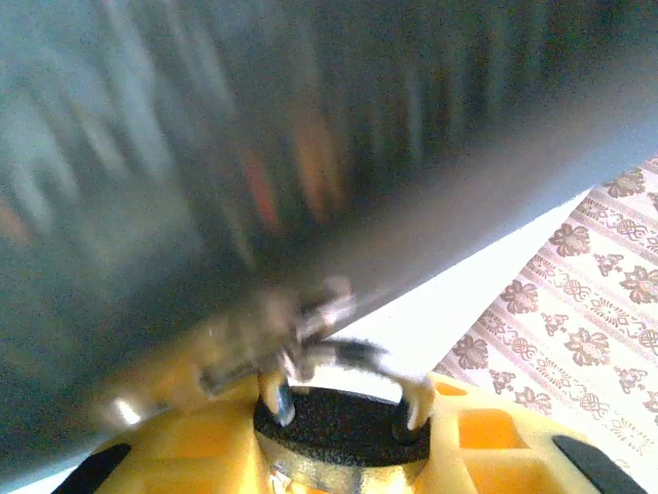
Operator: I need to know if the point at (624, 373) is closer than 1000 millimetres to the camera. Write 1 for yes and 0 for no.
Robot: 1
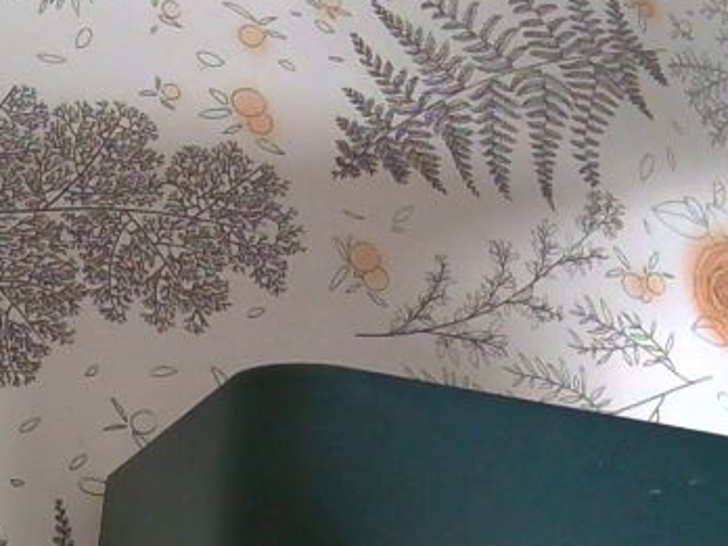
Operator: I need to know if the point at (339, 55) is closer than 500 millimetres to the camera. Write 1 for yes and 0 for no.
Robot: 1
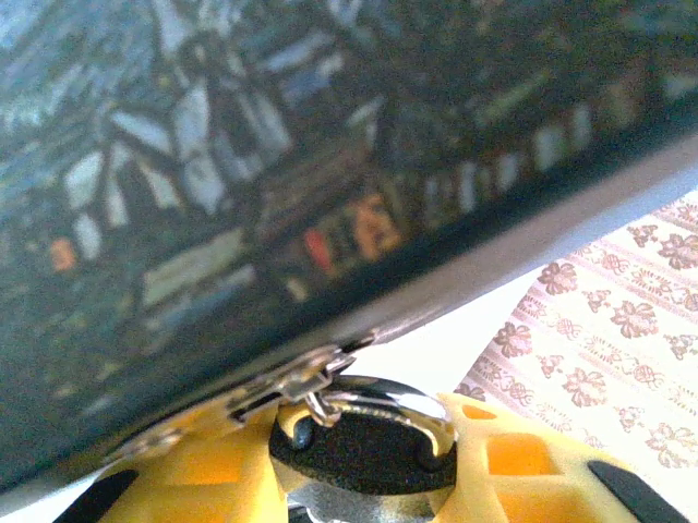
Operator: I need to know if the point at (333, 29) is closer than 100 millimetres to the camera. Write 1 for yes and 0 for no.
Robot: 1
